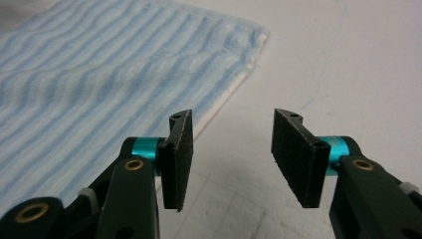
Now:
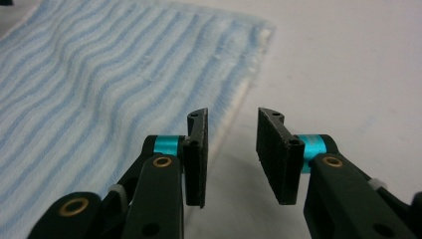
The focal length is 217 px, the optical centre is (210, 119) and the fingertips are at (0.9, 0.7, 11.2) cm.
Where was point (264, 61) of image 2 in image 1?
[260, 59]
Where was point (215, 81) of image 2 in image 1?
[219, 71]
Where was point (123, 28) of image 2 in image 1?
[141, 24]
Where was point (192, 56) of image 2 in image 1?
[202, 51]
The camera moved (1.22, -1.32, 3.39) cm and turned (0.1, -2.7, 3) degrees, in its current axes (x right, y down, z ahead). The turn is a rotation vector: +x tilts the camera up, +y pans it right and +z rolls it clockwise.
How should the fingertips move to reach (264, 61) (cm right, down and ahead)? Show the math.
Same point in image 1: (260, 59)
Lens distortion: small
Without the rotation = (260, 59) rotated by (-0.1, 2.7, -3) degrees = (268, 56)
Disparity in y = 56 - 61 = -5 px, too small to triangulate
Estimated depth ~ 14.8 cm
Right of the camera = (x - centre x) * depth / focal length = (264 - 210) * 14.8 / 217 = 3.7 cm
Down from the camera = (y - centre y) * depth / focal length = (61 - 119) * 14.8 / 217 = -4.0 cm
Offset = (right, down, depth) - fingertips = (3.7, -4.0, 14.8) - (0.9, 0.7, 11.2) = (2.8, -4.7, 3.6) cm
Is that point where the fingertips would close? no
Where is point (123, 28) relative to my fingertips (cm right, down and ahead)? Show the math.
Same point in image 1: (141, 24)
Lens distortion: small
Without the rotation = (141, 24) rotated by (-0.1, 2.7, -3) degrees = (147, 29)
Disparity in x = 147 - 123 = 24 px
Pixels from centre = 147 - 210 = -63 px
Depth = (focal length * move right - pixels from centre * move ahead) / disparity = (217 * 1.22 - (-63) * 3.39) / 24 = (264.74 - (-213.57)) / 24 = 478.31 / 24 = 19.9 cm
Right of the camera = (x - centre x) * depth / focal length = (123 - 210) * 19.9 / 217 = -8.0 cm
Down from the camera = (y - centre y) * depth / focal length = (28 - 119) * 19.9 / 217 = -8.3 cm
Offset = (right, down, depth) - fingertips = (-8.0, -8.3, 19.9) - (0.9, 0.7, 11.2) = (-8.9, -9.0, 8.7) cm
Is that point where the fingertips would close? no
